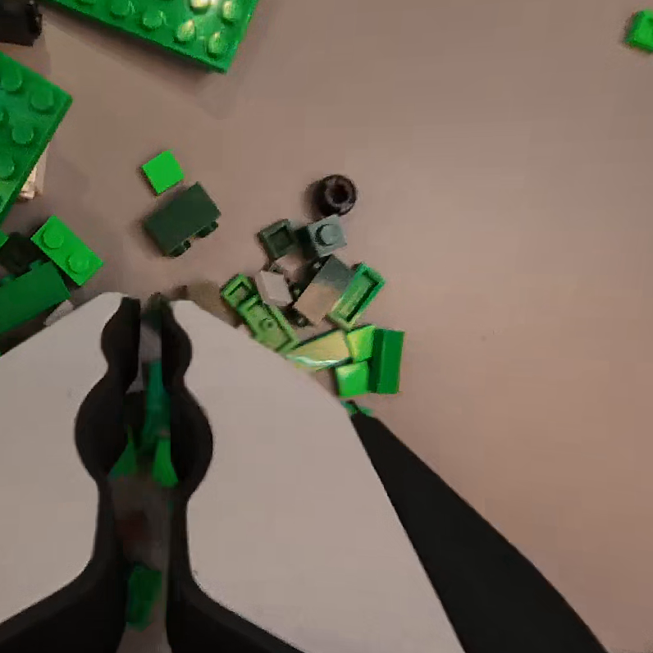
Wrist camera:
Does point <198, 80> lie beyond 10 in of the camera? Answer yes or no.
no

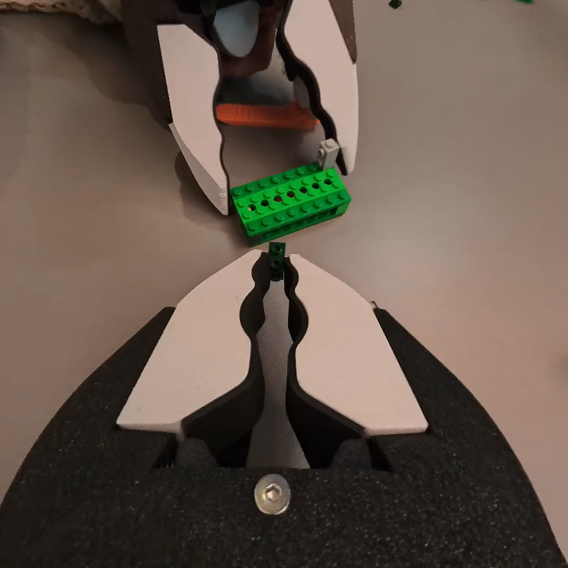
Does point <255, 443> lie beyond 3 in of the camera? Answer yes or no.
yes

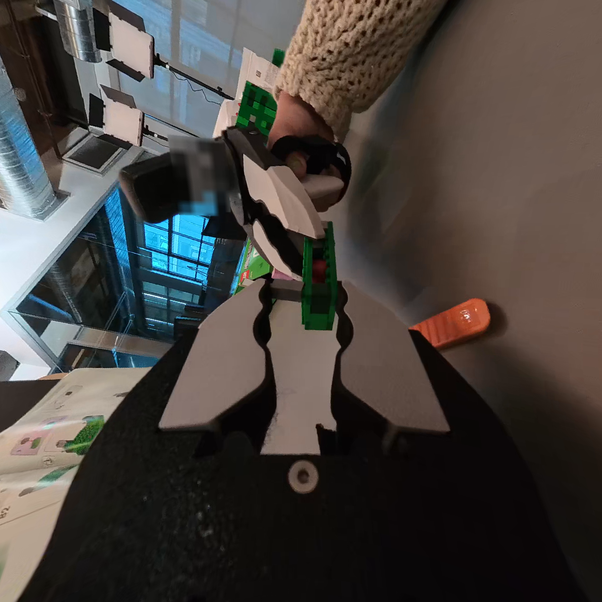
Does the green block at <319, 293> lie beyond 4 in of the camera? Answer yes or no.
yes

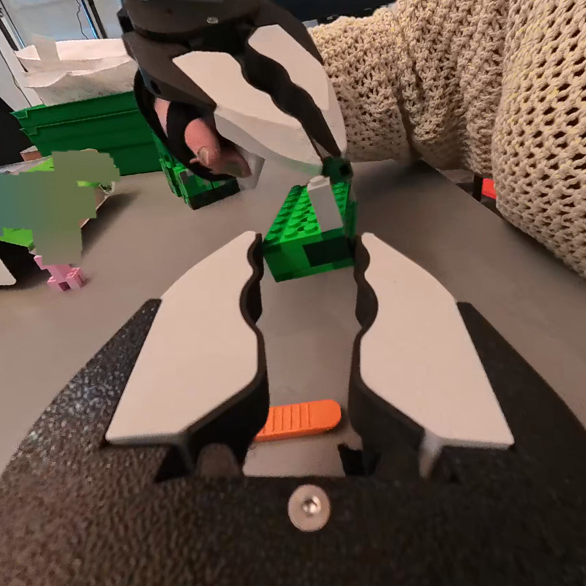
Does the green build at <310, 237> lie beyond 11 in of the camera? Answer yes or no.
no

